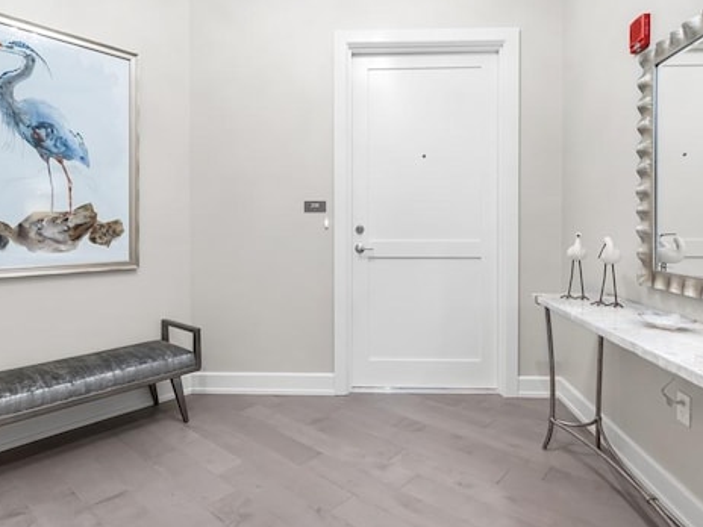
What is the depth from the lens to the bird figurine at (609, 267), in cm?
179.2
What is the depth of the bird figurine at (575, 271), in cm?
193.3
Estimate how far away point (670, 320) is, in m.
1.462
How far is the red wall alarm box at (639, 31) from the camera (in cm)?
179.9
